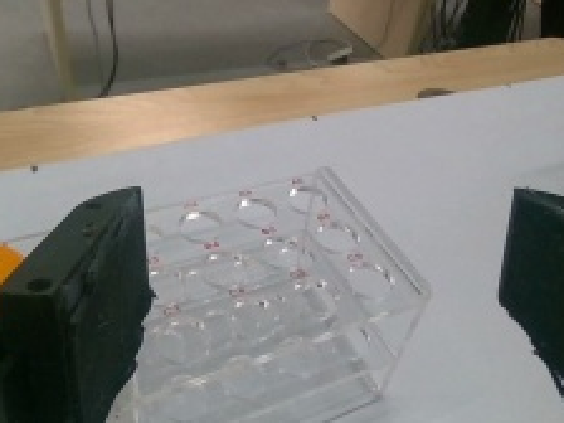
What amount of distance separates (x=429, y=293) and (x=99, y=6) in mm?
2089

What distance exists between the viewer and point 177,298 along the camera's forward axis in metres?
0.185

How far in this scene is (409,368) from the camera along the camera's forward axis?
0.259 metres

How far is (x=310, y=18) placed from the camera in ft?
7.521

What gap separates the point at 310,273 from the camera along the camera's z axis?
7.96 inches

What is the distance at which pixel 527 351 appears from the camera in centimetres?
27.5

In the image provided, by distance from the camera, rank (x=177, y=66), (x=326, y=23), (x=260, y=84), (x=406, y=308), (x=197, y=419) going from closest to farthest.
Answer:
(x=406, y=308), (x=197, y=419), (x=260, y=84), (x=177, y=66), (x=326, y=23)

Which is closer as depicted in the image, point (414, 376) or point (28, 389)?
point (28, 389)

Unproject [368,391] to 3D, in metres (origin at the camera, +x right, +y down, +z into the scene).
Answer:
(0.039, 0.081, 0.245)

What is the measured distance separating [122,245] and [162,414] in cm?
14.2

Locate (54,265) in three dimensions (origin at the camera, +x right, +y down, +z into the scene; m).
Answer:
(-0.030, 0.007, 0.071)

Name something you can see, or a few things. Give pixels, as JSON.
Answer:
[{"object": "clear acrylic tube rack", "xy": [265, 293]}]

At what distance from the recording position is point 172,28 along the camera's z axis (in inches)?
81.78

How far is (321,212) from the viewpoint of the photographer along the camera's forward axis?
22.7cm

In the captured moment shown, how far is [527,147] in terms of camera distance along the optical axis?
0.418 meters

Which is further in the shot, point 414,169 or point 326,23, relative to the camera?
point 326,23

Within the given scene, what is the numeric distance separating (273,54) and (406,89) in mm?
1569

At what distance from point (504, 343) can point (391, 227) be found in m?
0.092
